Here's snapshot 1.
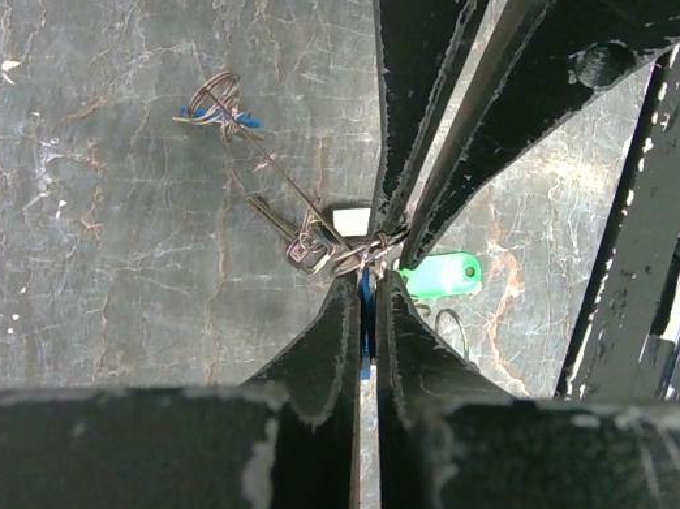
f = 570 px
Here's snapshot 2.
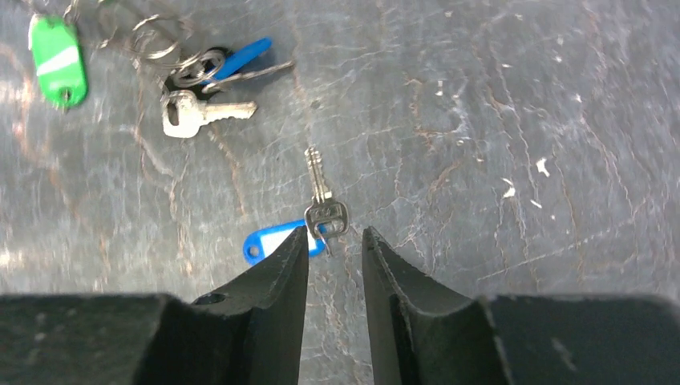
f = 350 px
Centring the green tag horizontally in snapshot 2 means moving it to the right.
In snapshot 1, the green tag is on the right.
